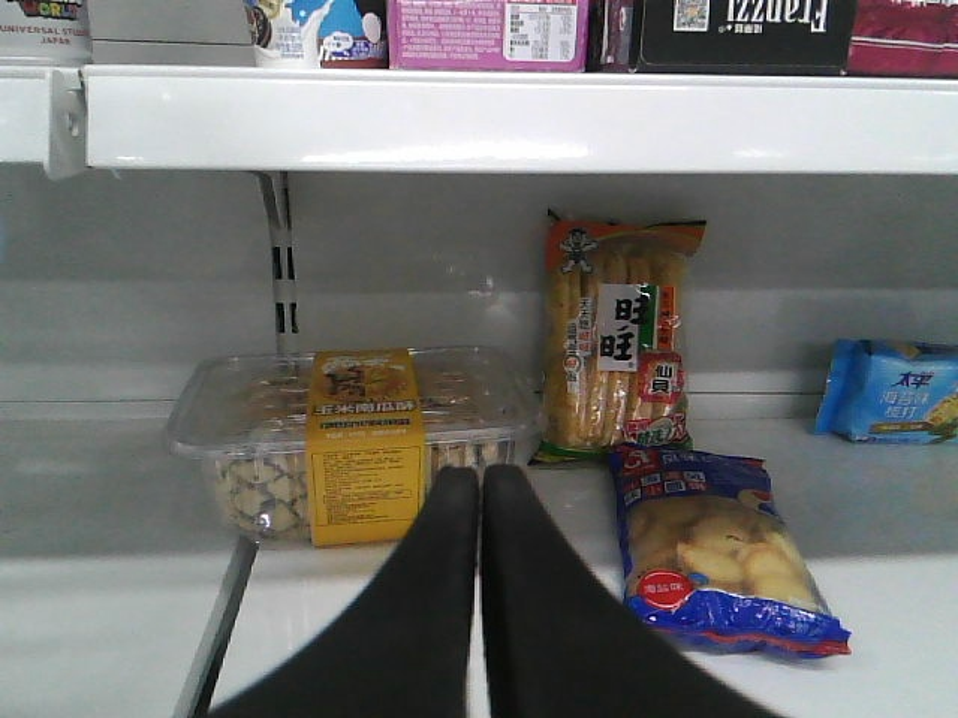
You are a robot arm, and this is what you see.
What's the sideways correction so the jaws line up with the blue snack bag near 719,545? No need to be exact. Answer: 147 millimetres right.
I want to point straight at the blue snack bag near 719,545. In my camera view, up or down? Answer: Down.
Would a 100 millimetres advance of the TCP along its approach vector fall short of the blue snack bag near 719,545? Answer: Yes.
